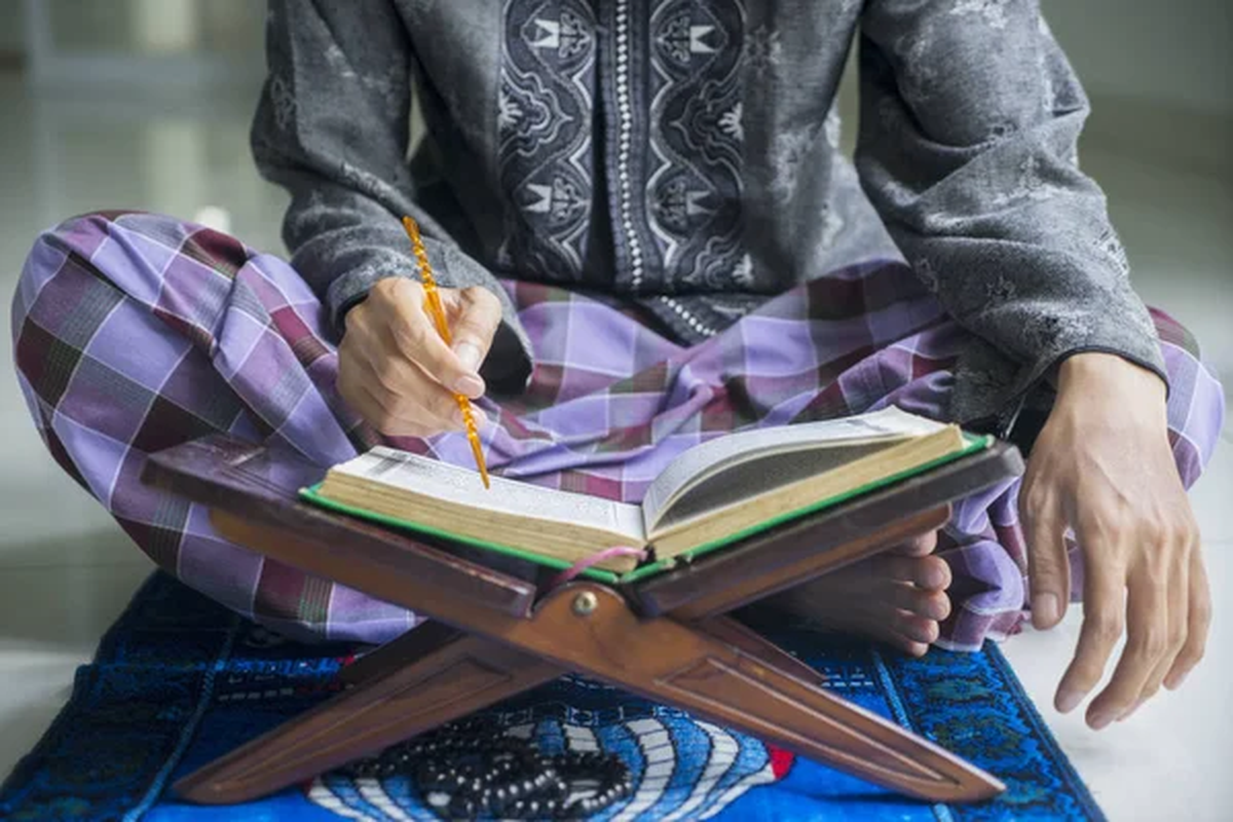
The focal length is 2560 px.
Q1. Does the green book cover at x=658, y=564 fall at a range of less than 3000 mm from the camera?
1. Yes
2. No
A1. 1. Yes

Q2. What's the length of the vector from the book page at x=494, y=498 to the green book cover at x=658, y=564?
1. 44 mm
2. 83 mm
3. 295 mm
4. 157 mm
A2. 2. 83 mm

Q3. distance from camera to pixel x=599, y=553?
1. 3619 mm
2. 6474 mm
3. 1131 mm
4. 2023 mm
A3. 3. 1131 mm

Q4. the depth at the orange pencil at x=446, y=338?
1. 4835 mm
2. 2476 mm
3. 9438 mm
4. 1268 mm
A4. 4. 1268 mm

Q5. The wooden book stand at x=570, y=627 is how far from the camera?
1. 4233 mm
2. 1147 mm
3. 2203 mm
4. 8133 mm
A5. 2. 1147 mm

